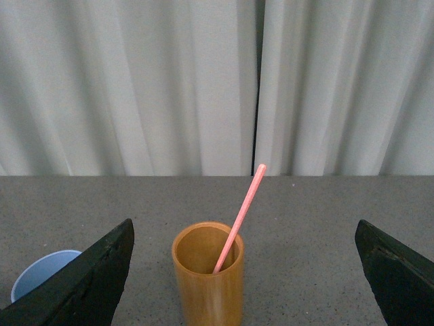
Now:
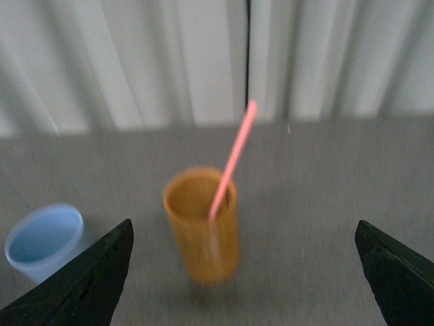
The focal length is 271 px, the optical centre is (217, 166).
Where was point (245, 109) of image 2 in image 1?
[252, 163]
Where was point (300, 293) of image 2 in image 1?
out of view
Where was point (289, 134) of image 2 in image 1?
[294, 190]
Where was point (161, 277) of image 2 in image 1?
out of view
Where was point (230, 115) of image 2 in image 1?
[237, 170]
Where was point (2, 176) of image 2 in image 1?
[13, 215]
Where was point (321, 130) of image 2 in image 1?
[325, 188]
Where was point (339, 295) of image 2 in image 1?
out of view
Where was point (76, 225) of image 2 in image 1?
hidden
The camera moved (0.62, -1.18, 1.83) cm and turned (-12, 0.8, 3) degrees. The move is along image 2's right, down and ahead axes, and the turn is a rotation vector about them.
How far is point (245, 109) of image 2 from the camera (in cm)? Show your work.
Match in image 1: (252, 163)
Lens distortion: small
Without the rotation = (252, 163) rotated by (12, -0.8, -3) degrees = (247, 104)
Shift in y = 104 - 109 = -5 px, too small to triangulate
Estimated depth ≈ 59.1 cm
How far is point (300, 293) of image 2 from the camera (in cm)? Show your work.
Match in image 1: out of view, so can't triangulate
Estimated depth ≈ 32.0 cm
